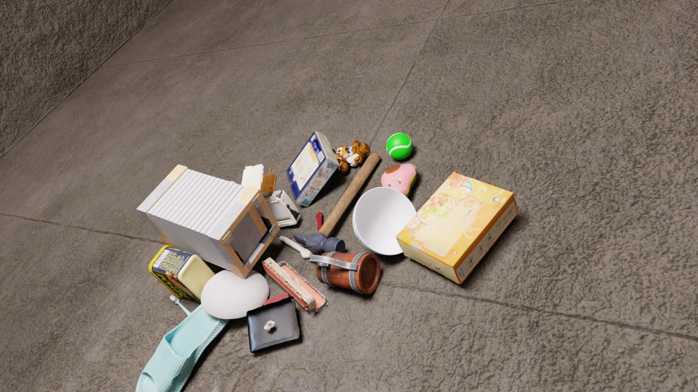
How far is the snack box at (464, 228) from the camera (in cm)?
98.1
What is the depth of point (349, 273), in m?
0.96
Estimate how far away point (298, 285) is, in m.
1.04
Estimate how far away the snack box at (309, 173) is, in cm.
127.9
